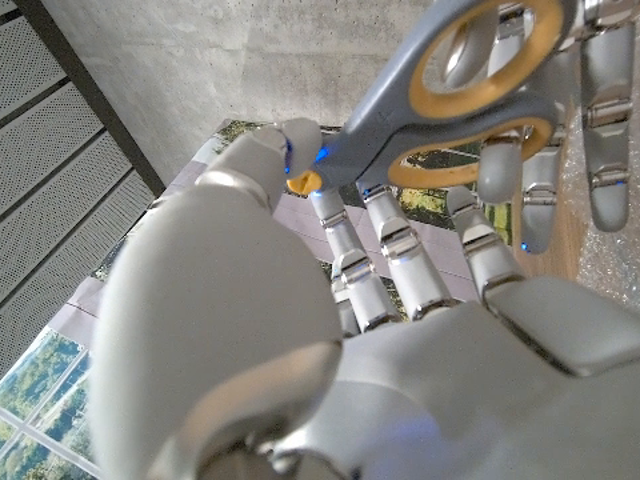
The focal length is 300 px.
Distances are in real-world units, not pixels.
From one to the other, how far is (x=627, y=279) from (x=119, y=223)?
172.9cm

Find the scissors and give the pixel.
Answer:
(468, 80)

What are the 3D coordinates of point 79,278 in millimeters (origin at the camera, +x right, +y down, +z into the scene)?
(-1049, 154, 1320)

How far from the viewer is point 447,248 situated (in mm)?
621

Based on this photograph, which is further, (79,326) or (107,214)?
(107,214)

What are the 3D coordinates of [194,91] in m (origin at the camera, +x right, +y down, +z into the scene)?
(-0.464, -0.504, 1.121)

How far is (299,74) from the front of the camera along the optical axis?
91.7 centimetres

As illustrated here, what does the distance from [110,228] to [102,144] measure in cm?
34.7

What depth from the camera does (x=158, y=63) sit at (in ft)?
3.566

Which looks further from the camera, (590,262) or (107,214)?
(107,214)

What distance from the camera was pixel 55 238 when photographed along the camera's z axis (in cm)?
121.9

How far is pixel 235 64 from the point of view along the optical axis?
977 millimetres

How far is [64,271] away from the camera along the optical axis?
1.267 meters

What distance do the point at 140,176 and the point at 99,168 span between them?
0.196 metres

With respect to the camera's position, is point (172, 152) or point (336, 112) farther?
point (172, 152)

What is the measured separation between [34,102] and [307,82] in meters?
1.006

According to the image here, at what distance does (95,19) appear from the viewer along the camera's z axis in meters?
1.051

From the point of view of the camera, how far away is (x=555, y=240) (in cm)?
42.8
